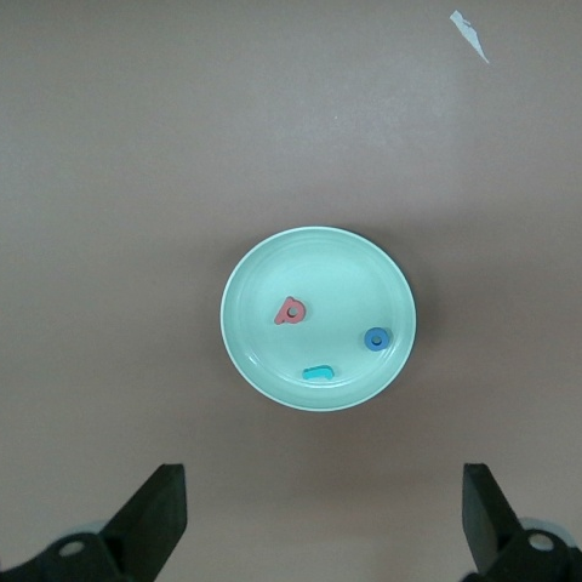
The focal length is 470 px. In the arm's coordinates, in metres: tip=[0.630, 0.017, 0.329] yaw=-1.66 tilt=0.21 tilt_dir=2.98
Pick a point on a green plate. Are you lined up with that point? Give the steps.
Green plate: pixel (318, 312)
Spot straight below the gripper: (349, 261)
Gap right in the picture ≈ -0.034 m
Gap up in the picture ≈ -0.053 m
Picture right, in the arm's axes = (cos(yaw), sin(yaw)) = (cos(-1.66), sin(-1.66)) = (-0.089, -0.996)
Picture up, in the arm's axes = (-sin(yaw), cos(yaw)) = (0.996, -0.089)
Move = gap right × picture right + gap up × picture up = -0.034 × (-0.089, -0.996) + (-0.053) × (0.996, -0.089) = (-0.050, 0.039) m
Goal = tip + move = (0.630, 0.017) + (-0.050, 0.039) = (0.580, 0.056) m
Length of the move = √((-0.050)² + 0.039²) = 0.063 m
Lined up (within 0.02 m)? 0.063 ≥ 0.02, so no
